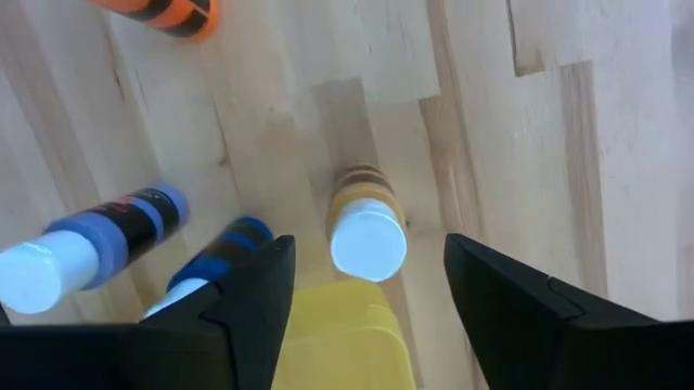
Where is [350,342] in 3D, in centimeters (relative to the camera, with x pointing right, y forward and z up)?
(0.3, 18.3, -7.8)

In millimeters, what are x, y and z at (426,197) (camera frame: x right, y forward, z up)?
(51, 220, -3)

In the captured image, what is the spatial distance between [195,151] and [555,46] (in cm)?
22.0

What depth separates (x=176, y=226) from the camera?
214 millimetres

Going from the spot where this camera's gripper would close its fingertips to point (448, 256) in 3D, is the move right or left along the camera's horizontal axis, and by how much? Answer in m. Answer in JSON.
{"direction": "right", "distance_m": 0.021}

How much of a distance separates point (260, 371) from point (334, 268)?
0.521 ft

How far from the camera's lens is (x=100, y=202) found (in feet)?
0.742

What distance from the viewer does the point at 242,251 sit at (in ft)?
0.593

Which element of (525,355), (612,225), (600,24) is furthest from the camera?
(612,225)

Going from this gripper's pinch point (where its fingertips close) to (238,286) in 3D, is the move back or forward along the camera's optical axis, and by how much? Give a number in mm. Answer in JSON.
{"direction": "back", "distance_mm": 38}

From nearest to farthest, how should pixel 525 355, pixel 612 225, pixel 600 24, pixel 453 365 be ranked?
pixel 525 355, pixel 600 24, pixel 612 225, pixel 453 365

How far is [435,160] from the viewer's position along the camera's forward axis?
0.704 ft

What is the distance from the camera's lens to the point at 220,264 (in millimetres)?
162

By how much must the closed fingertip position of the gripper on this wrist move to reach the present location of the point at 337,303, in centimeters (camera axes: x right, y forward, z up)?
(-1.5, 9.1, -4.5)

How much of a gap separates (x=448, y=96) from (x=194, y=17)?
143 mm

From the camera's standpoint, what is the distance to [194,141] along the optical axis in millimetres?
216

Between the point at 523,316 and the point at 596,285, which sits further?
the point at 596,285

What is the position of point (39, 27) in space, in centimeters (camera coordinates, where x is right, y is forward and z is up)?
(-17.7, 20.3, 9.6)

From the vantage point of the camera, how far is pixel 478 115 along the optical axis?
0.208m

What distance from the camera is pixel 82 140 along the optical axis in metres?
0.217

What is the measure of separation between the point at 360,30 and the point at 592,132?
5.90 inches

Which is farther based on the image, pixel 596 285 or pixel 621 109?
pixel 596 285

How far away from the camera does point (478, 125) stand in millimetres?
209

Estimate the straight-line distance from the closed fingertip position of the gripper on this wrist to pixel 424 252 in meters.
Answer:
0.127

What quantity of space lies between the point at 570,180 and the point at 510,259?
0.530 feet

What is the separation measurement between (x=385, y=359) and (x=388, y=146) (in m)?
0.118
